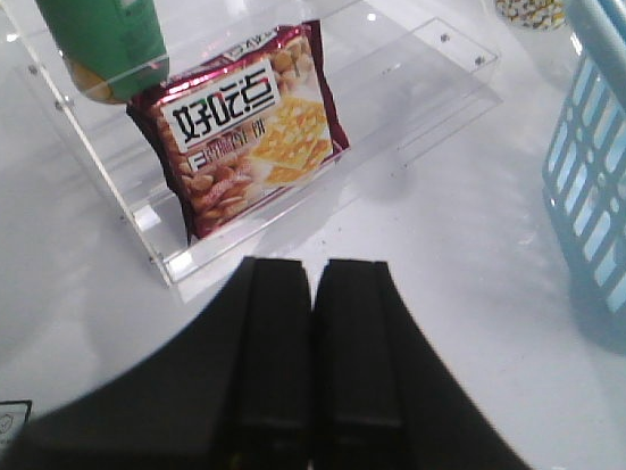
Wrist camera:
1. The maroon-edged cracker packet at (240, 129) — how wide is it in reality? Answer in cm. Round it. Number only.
14
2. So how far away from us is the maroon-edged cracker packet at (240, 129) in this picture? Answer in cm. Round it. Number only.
38
